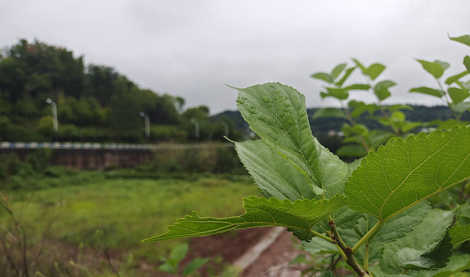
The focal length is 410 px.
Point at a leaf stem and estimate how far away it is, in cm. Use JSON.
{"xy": [368, 235], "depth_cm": 22.5}
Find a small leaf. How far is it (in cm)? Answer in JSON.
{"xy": [257, 217], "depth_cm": 19.6}
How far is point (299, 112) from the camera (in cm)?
22.4
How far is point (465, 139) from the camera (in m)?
0.185
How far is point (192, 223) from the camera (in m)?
0.193
